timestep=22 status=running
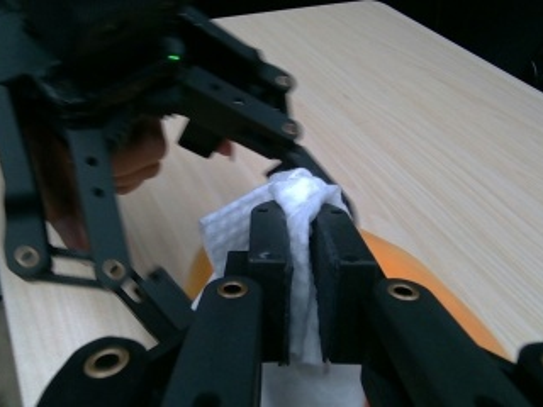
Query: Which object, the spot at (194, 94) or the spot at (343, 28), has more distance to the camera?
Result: the spot at (343, 28)
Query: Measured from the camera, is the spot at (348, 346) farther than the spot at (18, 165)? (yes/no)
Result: no
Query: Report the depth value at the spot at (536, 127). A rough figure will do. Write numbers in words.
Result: forty-one centimetres
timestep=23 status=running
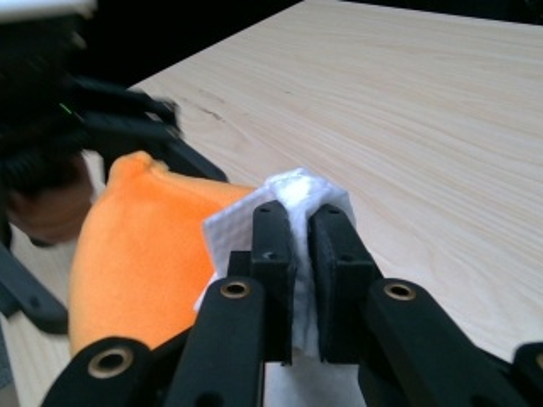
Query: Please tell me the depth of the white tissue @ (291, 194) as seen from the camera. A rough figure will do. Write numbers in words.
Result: nine centimetres
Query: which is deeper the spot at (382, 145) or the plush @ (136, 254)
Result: the spot at (382, 145)
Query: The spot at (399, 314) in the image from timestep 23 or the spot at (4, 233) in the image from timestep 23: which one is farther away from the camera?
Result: the spot at (4, 233) in the image from timestep 23
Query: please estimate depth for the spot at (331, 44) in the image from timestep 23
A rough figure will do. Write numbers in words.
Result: fifty centimetres
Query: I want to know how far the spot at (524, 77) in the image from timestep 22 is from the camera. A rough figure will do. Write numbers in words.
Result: one hundred fifty-three centimetres
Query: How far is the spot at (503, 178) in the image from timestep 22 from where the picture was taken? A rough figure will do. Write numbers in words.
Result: thirty-five centimetres
